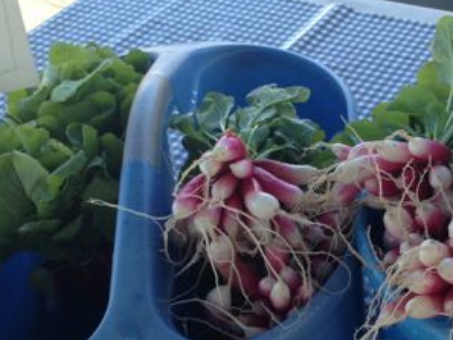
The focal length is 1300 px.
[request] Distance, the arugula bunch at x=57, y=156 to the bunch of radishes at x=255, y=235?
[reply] roughly 21.1 cm
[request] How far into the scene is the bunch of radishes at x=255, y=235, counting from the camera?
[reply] roughly 108.0 cm
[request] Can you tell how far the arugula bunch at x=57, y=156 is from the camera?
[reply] roughly 115.4 cm
